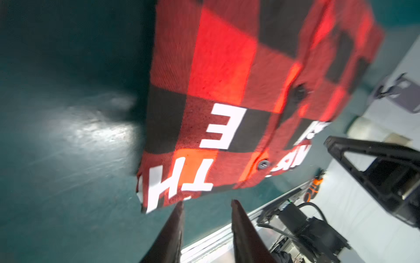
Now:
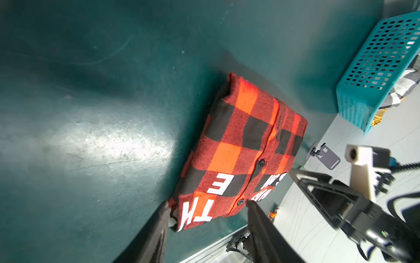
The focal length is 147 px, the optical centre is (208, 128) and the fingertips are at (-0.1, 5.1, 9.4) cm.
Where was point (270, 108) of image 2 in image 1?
out of view
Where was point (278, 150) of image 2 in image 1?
[330, 72]
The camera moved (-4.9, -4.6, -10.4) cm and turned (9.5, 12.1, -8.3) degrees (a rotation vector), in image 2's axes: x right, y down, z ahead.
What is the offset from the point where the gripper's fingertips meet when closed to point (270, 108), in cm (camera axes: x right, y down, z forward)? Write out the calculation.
Match in image 1: out of view, so can't triangulate
Depth ≈ 18.4 cm
Right of the camera ≈ 7.7 cm
Down from the camera ≈ -2.3 cm
From the fingertips = (right, down, depth) - fingertips = (7.7, -2.3, 18.4) - (-0.1, 5.1, 9.4) = (7.8, -7.4, 9.0) cm
Between the fingers? no
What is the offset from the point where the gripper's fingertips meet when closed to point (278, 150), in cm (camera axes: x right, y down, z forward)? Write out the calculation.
Match in image 1: (330, 72)
Lens distortion: small, but non-square pixels can throw off triangulation
Depth ≈ 24.1 cm
Right of the camera ≈ 11.4 cm
Down from the camera ≈ 3.4 cm
From the fingertips = (right, down, depth) - fingertips = (11.4, 3.4, 24.1) - (-0.1, 5.1, 9.4) = (11.5, -1.7, 14.7) cm
Between the fingers? no
